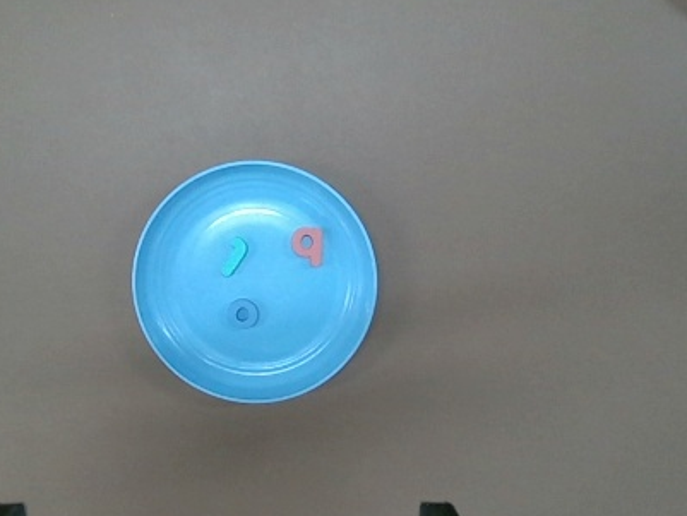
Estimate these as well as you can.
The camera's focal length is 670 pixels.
The breadth of the blue plate is about 7.8 inches.
Seen from the camera, the blue plate lies at a depth of 21.7 inches.
